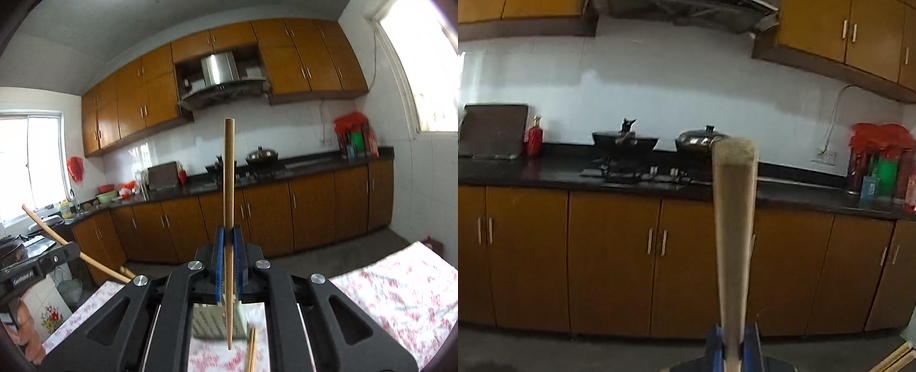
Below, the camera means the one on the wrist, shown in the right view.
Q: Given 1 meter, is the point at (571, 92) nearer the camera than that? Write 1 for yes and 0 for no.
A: 0
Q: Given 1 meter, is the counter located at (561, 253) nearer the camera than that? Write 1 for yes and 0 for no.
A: 0
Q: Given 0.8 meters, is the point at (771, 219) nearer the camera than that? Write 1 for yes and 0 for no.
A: 0
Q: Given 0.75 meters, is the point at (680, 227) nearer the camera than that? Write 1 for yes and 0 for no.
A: 0
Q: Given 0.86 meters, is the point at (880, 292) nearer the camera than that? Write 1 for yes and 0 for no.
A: 0
